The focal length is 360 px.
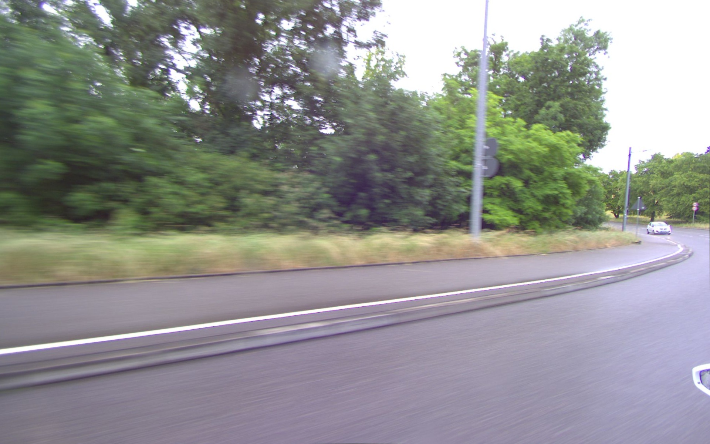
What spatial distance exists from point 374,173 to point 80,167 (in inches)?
290

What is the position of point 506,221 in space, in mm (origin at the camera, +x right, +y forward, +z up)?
(6239, 15235, 148)

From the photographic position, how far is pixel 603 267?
10821mm

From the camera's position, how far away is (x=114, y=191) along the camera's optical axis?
859 centimetres

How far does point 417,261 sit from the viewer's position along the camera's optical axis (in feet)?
31.3

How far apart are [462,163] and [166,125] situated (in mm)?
11458

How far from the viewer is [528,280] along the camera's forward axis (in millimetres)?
8079

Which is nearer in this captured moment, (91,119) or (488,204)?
(91,119)

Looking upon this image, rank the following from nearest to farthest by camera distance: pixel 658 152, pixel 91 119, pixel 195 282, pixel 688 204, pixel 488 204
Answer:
pixel 195 282 < pixel 91 119 < pixel 488 204 < pixel 688 204 < pixel 658 152

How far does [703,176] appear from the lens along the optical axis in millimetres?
59185

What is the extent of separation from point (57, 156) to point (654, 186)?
86.9m

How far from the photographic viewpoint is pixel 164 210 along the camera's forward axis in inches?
347

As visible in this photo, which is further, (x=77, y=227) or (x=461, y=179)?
(x=461, y=179)

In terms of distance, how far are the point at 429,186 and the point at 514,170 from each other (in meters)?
4.42

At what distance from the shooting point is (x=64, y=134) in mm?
7406

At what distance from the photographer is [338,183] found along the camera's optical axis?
11799mm

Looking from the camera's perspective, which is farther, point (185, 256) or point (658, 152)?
point (658, 152)

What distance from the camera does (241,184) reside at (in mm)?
10568

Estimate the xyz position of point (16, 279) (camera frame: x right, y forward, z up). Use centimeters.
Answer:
(-512, 546, -78)

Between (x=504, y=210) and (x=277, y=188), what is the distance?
9.62 meters

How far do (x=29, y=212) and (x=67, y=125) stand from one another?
82.7 inches

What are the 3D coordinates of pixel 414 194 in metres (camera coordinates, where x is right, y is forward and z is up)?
(1.88, 12.13, 0.96)

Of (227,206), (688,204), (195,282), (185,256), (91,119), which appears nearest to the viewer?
(195,282)
